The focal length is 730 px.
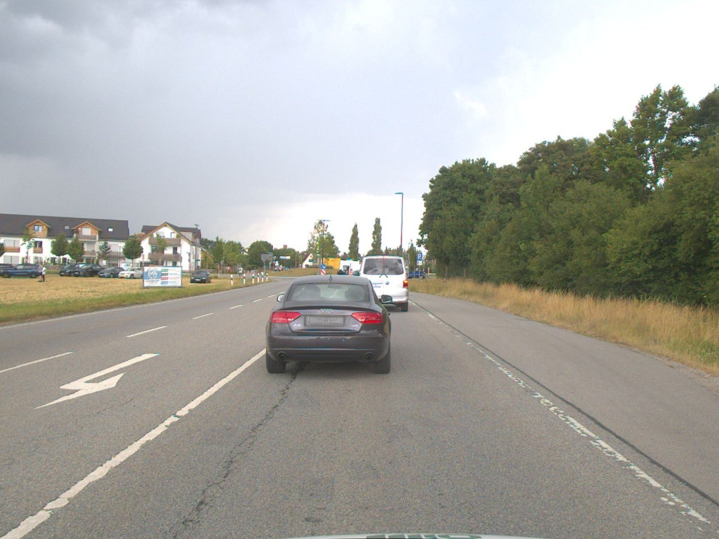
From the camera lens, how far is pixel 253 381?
995 centimetres

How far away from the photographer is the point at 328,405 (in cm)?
827

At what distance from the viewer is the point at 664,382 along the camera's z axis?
10541 mm

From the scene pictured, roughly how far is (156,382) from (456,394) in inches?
160

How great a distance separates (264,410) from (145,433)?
151cm

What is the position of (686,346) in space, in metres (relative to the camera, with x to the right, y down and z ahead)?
(7.07, 1.58, 15.47)

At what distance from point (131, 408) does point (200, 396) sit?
977 millimetres

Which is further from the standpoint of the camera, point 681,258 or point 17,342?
point 681,258

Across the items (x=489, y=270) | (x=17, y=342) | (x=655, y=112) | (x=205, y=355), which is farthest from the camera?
(x=489, y=270)

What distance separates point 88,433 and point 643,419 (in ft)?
18.1

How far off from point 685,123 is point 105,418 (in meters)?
46.4

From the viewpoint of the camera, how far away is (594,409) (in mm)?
8037

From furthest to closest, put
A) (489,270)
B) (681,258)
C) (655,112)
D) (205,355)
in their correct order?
(489,270) > (655,112) > (681,258) > (205,355)

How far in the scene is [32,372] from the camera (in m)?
10.9

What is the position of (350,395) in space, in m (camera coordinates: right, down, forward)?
(-0.11, 1.47, 8.91)

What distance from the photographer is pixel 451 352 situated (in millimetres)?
13459

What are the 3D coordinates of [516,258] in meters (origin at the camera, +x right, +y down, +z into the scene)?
(9.61, -0.66, 44.21)

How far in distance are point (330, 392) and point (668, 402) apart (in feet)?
13.6

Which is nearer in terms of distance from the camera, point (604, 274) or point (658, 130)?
point (604, 274)

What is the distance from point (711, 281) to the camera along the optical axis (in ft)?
80.7

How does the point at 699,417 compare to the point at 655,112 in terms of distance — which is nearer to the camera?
the point at 699,417

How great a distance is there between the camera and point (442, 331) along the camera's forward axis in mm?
18077

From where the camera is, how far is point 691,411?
26.3 feet
